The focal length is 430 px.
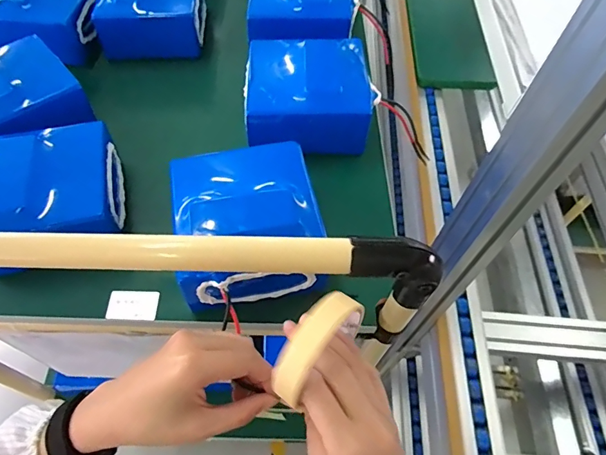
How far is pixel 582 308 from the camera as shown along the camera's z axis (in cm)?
130.7

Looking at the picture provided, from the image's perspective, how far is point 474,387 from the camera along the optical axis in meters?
0.774

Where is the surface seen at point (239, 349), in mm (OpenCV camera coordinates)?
(-48, 91, 315)

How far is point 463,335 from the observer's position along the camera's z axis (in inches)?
32.22

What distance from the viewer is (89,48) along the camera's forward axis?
25.17 inches

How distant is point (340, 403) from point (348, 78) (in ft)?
1.217

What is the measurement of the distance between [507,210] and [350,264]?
269 mm

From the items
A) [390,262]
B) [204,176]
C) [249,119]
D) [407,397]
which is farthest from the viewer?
[407,397]

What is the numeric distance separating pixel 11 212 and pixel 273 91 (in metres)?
0.311

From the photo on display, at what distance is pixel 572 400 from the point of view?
3.913ft

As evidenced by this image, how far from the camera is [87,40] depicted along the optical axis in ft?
2.083

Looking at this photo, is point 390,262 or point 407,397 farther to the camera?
point 407,397

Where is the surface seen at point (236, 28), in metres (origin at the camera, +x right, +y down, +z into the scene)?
(-0.114, -0.336, 0.712)

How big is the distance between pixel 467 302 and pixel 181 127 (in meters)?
0.646

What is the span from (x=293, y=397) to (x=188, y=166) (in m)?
0.258

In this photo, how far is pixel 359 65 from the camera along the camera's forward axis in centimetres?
53.0

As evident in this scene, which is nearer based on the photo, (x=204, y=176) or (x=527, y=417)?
(x=204, y=176)

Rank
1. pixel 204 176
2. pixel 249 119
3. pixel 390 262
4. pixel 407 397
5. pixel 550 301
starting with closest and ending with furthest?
pixel 390 262
pixel 204 176
pixel 249 119
pixel 407 397
pixel 550 301

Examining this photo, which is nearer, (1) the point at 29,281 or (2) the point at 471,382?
(1) the point at 29,281

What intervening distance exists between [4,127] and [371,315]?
47.0cm

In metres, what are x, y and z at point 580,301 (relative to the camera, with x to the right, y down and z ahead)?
(0.799, 0.215, 1.318)

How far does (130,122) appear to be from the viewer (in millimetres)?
563

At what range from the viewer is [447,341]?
0.800m
